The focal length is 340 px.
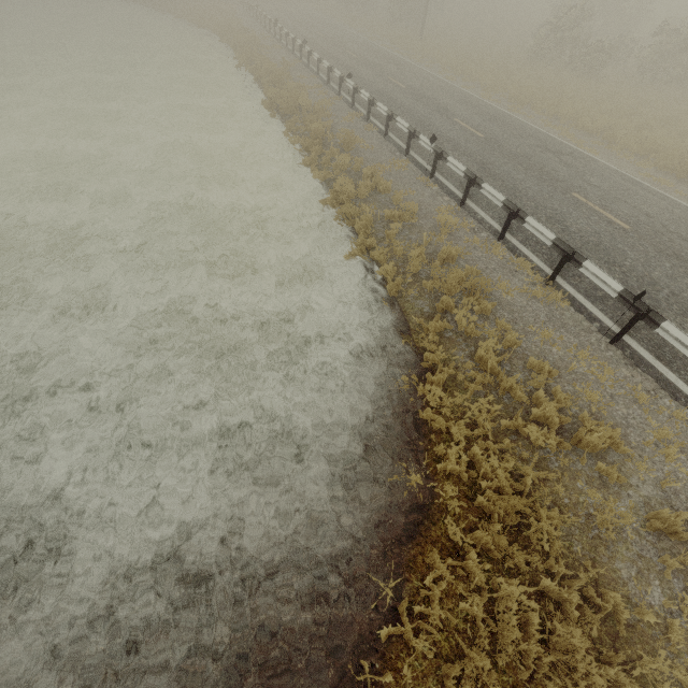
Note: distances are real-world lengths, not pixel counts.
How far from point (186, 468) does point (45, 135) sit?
17.4 metres

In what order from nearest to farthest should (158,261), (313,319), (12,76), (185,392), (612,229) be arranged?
(185,392)
(313,319)
(158,261)
(612,229)
(12,76)

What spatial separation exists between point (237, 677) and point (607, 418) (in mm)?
6883

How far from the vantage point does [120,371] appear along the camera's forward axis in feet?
22.7

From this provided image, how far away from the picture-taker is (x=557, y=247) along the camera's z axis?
27.7 feet

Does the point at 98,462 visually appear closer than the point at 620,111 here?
Yes

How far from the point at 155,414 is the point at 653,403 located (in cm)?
926

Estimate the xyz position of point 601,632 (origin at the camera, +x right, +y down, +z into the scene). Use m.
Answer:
(3.27, 3.66, 4.37)

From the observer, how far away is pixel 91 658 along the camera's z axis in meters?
4.10

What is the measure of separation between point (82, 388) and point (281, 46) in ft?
97.3

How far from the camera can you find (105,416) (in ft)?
20.5

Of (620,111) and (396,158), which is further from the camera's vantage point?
(620,111)

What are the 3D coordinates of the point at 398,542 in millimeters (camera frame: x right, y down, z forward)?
(782, 2856, 4953)

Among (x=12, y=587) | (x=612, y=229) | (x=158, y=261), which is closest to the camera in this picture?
(x=12, y=587)

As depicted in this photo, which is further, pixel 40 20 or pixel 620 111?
pixel 40 20

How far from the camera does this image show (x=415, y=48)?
27.6 m

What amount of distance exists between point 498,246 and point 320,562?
28.6 ft

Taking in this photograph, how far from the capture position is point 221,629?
14.1 ft

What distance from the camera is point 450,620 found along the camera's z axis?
173 inches

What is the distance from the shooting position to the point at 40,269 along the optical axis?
8938mm

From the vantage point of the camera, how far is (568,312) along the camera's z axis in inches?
313
